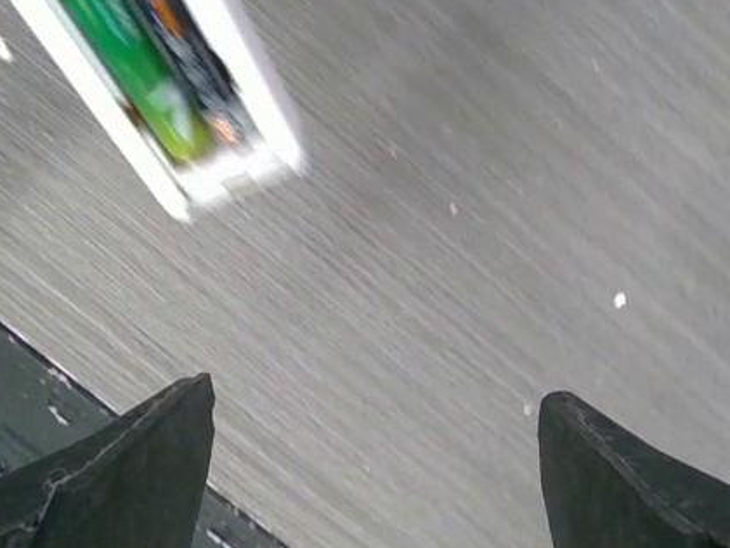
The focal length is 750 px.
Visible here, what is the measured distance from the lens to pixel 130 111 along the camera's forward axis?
0.16 m

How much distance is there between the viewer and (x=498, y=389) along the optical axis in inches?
12.92

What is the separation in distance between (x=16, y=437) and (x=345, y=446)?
0.16 meters

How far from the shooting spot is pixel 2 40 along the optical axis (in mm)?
315

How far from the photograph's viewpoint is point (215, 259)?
12.88 inches

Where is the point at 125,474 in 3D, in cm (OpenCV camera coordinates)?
(-3.2, 2.7, 10.1)

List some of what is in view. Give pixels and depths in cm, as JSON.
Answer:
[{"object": "batteries", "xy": [153, 47], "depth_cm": 15.2}]

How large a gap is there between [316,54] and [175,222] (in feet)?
0.30

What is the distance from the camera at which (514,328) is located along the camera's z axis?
1.055 ft

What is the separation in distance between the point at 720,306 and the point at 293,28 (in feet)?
0.69

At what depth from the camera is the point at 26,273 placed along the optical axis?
0.34 meters

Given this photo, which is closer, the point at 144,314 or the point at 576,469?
the point at 576,469

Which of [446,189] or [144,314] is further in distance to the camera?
[144,314]

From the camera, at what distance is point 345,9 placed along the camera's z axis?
0.985ft

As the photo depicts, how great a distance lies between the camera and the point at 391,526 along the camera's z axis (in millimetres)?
348

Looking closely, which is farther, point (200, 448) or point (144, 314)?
point (144, 314)

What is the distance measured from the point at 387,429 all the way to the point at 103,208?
15.7 centimetres

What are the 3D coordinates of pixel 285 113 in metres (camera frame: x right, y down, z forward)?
(-0.017, -0.035, 0.168)
